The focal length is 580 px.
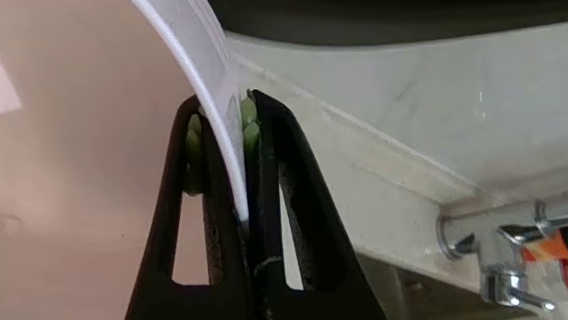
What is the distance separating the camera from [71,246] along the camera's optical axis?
0.188 metres

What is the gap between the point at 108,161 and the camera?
7.15 inches

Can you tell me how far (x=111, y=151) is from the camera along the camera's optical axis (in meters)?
0.180

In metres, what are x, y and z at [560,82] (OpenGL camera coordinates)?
(0.199, 0.058, -0.467)

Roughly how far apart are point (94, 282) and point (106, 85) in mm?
64

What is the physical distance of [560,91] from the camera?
18.76 inches

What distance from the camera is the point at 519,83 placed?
46.3 cm

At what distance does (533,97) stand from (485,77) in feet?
0.173

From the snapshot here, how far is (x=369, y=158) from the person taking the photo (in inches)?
21.78

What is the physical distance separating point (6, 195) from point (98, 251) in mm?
38

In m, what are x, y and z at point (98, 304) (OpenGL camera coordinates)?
(-0.059, -0.046, -0.178)

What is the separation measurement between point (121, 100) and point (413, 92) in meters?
0.333

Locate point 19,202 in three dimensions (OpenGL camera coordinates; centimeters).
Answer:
(-9.1, -1.5, -18.8)

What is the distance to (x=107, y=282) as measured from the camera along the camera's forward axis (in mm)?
182

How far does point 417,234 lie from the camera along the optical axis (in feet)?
2.150

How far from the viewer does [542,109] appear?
49.8 cm
